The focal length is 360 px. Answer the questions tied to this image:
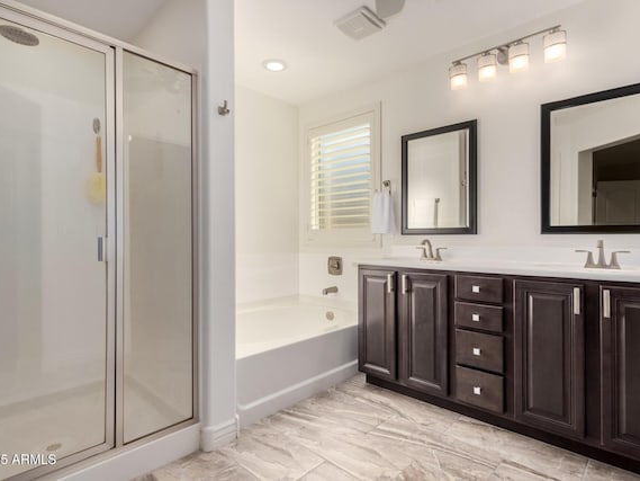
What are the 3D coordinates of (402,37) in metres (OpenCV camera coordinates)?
(0.57, -1.39, 2.49)

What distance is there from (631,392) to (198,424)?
6.70 ft

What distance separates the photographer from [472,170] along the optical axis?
2.52 m

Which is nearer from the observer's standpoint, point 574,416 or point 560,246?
point 574,416

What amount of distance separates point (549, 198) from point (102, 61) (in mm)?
2485

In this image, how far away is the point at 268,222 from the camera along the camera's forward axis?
11.5 feet

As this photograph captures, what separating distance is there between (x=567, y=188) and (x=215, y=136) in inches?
80.3

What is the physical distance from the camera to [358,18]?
2.24 m

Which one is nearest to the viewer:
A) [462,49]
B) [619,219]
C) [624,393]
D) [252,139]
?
[624,393]

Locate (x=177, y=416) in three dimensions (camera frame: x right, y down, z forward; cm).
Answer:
(-72, 88, 187)

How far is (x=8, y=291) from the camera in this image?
5.12ft

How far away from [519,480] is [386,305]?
1.18m

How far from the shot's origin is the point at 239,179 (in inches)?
130

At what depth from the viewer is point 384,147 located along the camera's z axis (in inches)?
121

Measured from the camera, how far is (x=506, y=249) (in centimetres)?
236

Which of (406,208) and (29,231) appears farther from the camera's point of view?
(406,208)

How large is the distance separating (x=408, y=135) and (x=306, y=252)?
152 centimetres

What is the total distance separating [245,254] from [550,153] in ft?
8.12

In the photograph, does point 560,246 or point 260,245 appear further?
point 260,245

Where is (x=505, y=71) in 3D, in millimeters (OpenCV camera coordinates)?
(1250, -1134, 2394)

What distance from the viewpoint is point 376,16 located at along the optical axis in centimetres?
224

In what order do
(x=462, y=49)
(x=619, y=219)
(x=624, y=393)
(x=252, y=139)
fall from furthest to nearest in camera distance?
1. (x=252, y=139)
2. (x=462, y=49)
3. (x=619, y=219)
4. (x=624, y=393)

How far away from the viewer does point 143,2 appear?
7.21 feet
